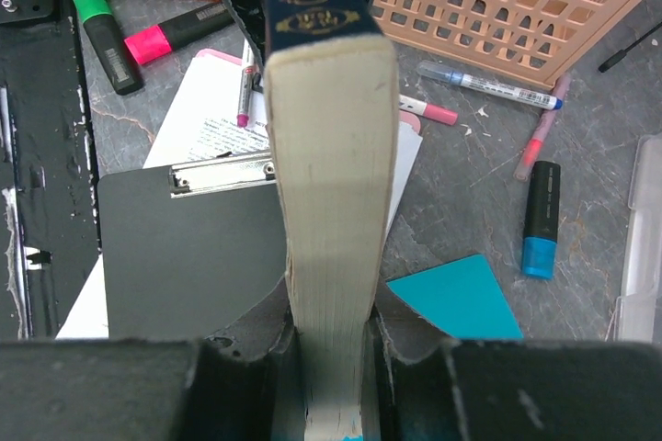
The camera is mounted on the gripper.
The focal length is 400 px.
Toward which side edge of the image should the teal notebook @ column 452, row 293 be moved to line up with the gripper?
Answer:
left
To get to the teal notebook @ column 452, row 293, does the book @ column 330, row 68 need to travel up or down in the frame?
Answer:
down
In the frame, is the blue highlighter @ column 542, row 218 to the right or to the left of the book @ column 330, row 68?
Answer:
right
